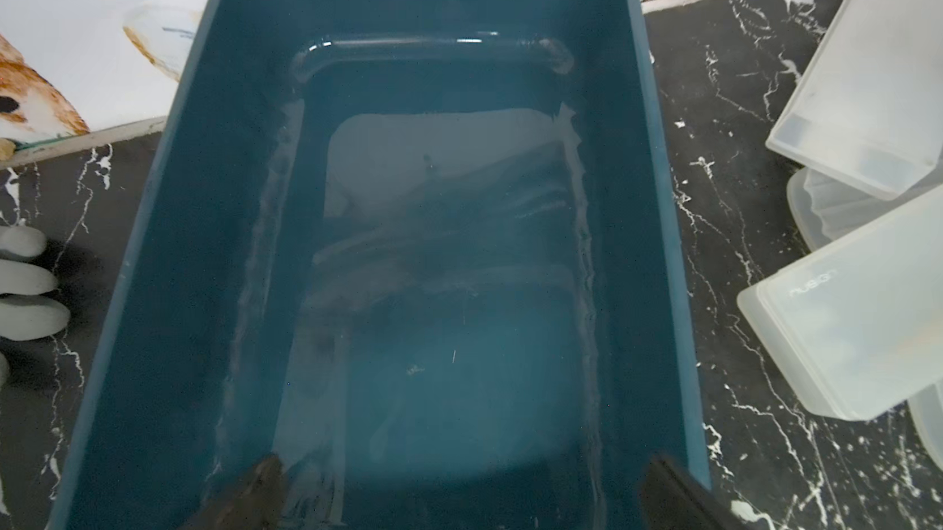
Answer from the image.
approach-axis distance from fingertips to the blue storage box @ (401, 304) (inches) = 5.4
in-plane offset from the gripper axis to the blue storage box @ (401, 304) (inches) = 1.6 left / 1.7 down
